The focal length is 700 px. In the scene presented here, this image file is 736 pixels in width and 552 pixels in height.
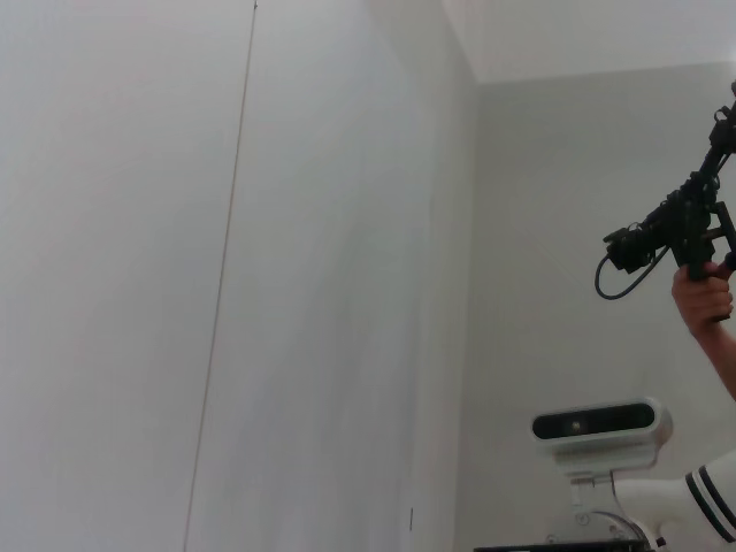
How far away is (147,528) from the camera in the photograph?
0.64 metres

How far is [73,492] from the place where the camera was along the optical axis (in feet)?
1.83

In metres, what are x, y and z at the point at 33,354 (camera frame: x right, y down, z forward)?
(-0.241, 0.056, 0.523)

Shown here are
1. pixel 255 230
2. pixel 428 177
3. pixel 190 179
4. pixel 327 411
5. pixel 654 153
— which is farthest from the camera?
pixel 654 153

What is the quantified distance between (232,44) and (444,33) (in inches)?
34.86

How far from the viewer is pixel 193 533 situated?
2.304 feet

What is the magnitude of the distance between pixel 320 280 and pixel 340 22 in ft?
1.28

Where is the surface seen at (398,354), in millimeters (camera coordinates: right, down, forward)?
(68, 136, 1253)

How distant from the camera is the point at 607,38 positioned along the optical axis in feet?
5.87

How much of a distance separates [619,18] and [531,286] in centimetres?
72.5

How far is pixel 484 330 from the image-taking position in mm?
1710

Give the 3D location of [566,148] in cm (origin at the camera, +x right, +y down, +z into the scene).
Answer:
(51.3, -32.5, 175.7)

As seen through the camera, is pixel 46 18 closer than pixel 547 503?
Yes

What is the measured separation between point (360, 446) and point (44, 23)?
75.9cm

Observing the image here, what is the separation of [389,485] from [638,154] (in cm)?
102.5

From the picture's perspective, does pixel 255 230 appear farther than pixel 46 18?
Yes

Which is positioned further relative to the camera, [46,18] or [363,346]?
[363,346]

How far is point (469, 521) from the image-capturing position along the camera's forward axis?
1613 millimetres

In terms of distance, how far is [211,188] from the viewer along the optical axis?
0.73 m

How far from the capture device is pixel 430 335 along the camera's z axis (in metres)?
1.44

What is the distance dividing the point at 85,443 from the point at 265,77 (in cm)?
47.0

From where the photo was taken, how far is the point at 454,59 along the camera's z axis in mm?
1618

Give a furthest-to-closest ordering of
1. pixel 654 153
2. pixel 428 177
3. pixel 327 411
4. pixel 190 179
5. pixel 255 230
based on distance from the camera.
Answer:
1. pixel 654 153
2. pixel 428 177
3. pixel 327 411
4. pixel 255 230
5. pixel 190 179
